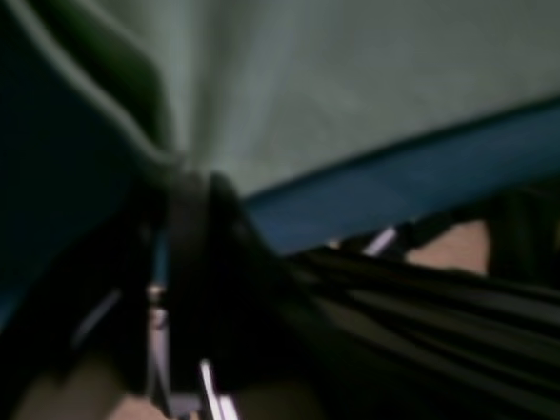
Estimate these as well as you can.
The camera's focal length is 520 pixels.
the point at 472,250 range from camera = 1.115 meters
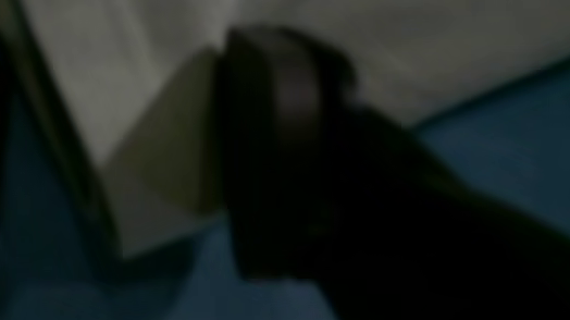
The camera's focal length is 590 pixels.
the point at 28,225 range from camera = 0.115 meters
